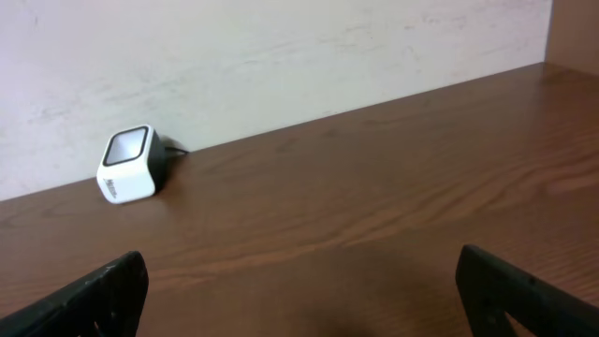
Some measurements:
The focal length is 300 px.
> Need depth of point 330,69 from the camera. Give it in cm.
about 55.1 centimeters
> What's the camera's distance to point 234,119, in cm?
about 57.9 centimeters
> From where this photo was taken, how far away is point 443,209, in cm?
about 32.5 centimeters
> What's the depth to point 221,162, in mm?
about 541 millimeters
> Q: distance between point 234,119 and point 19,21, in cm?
about 35.6 centimeters
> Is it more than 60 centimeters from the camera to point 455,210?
nope
